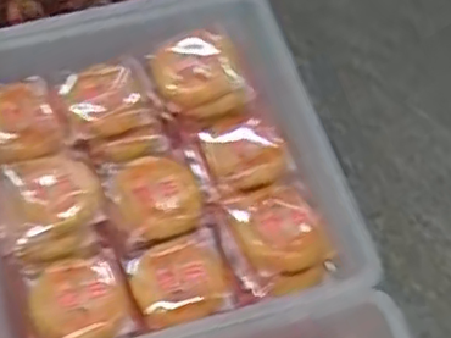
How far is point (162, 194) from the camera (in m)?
0.655
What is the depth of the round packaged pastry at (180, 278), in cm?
64.1
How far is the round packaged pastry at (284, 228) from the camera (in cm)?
65.2
